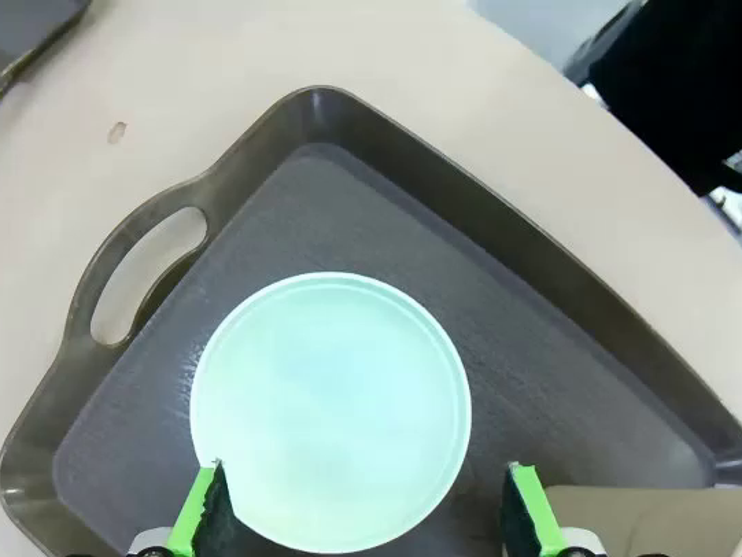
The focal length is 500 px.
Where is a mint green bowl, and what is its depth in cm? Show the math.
Location: (336, 476)
Endpoints: (252, 296), (412, 526)
Size in pixels = sqrt((412 - 252)^2 + (526 - 296)^2) = 280 px
Physical size ≈ 11.1 cm
Distance = focal length * physical size / size in pixels = 500 * 11.1 / 280 = 19.8 cm
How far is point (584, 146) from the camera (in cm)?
29.9
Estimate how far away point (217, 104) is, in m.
0.27
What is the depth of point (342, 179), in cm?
26.7
